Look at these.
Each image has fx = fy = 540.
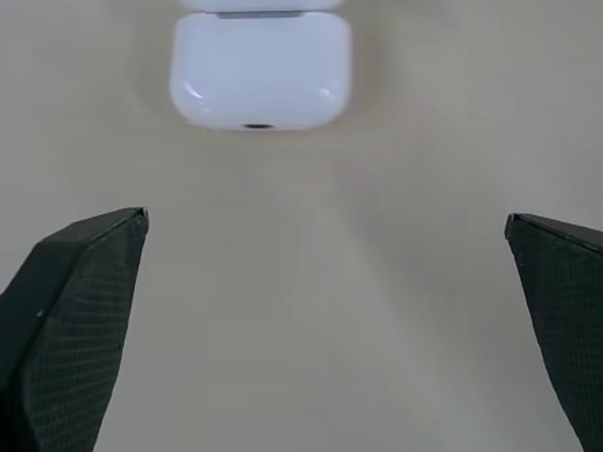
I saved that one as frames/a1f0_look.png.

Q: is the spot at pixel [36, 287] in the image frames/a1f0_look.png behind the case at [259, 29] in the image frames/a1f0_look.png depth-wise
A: no
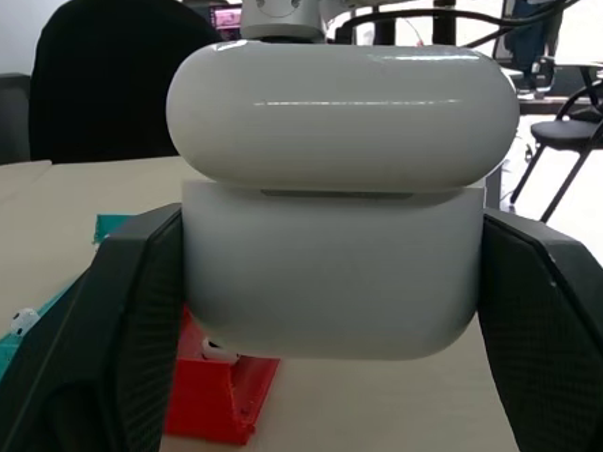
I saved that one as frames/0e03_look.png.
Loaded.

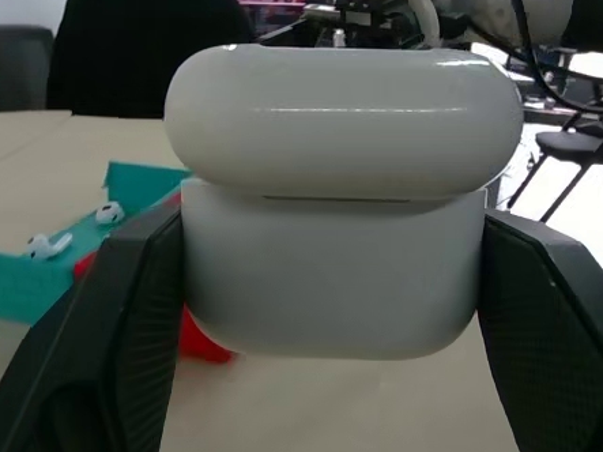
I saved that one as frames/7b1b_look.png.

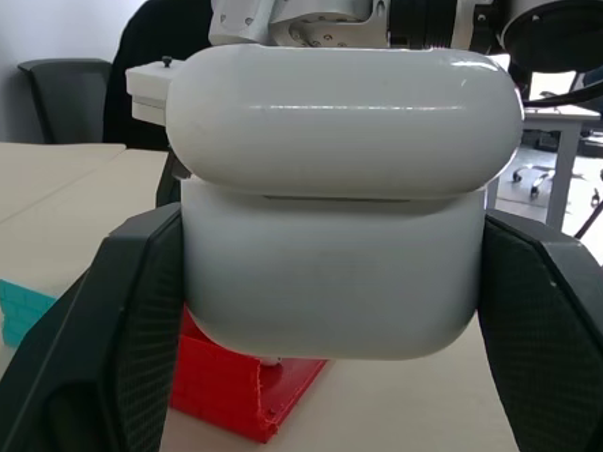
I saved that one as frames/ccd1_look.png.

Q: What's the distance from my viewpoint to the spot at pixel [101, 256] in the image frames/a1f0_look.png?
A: about 7.8 cm
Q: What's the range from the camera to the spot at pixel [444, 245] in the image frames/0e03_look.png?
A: about 8.5 cm
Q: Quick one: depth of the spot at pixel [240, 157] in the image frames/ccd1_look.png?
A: about 7.8 cm
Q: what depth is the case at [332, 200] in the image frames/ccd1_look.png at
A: about 8.5 cm
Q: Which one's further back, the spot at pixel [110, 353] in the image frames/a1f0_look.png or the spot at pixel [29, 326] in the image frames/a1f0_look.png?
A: the spot at pixel [110, 353] in the image frames/a1f0_look.png
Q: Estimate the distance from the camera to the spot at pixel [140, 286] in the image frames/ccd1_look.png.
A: about 7.1 cm
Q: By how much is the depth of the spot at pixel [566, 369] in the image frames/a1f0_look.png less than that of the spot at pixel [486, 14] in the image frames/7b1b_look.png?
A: 29.4 cm
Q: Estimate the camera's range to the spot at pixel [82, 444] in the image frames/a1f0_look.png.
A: about 7.1 cm
